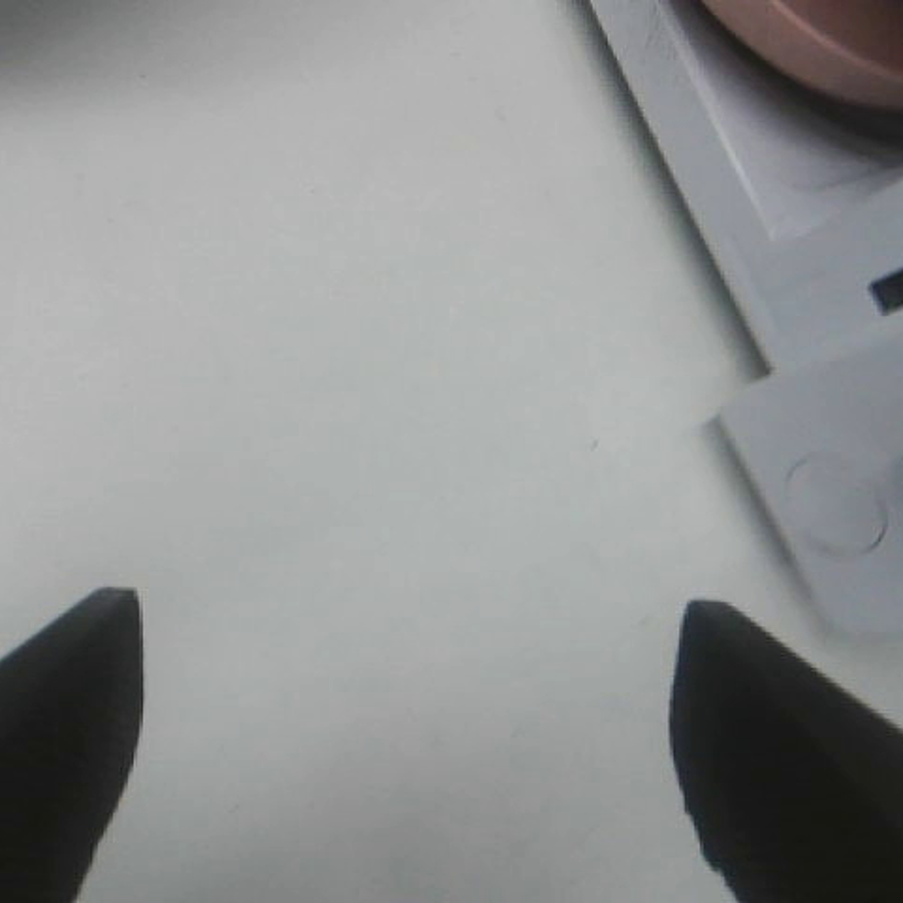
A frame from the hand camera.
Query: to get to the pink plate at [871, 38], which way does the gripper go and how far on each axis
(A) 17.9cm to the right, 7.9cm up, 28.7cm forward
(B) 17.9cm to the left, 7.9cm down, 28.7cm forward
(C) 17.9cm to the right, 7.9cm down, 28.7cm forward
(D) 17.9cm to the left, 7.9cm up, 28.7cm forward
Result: A
